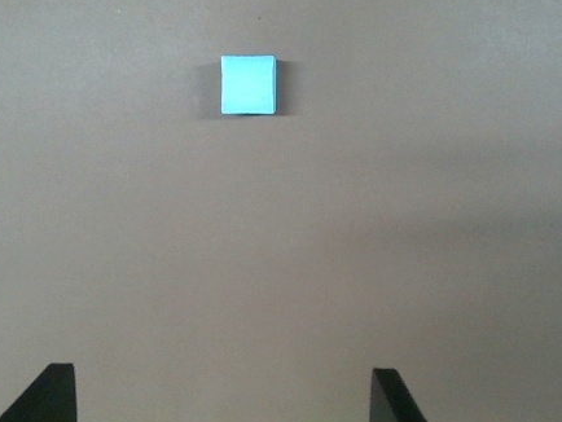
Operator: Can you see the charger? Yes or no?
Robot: no
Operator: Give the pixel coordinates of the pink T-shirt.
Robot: I can't find the pink T-shirt in this picture.
